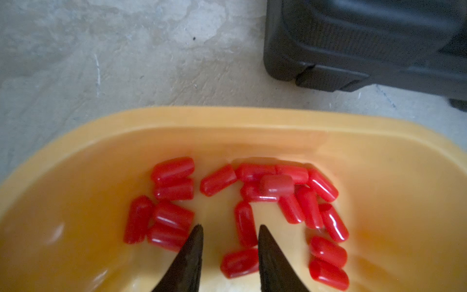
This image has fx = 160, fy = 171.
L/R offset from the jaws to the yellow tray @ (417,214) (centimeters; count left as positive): -8
